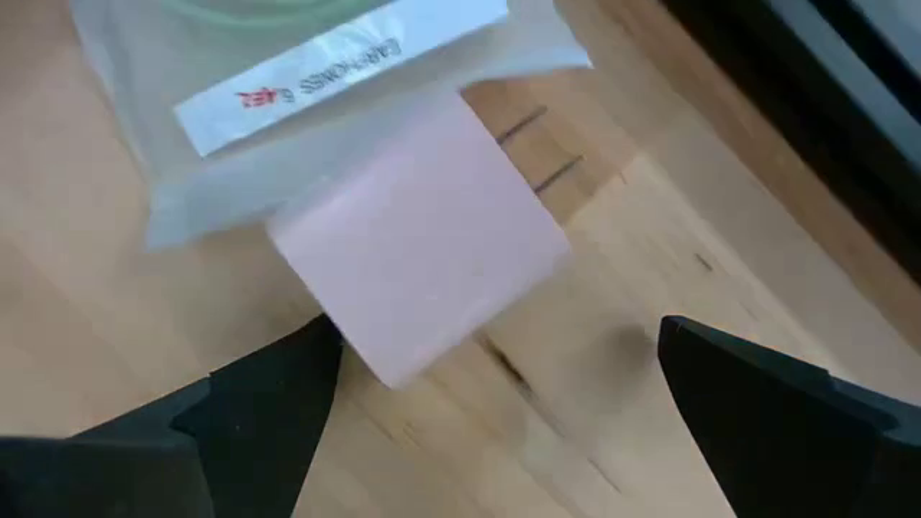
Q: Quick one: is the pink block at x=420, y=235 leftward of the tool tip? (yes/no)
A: yes
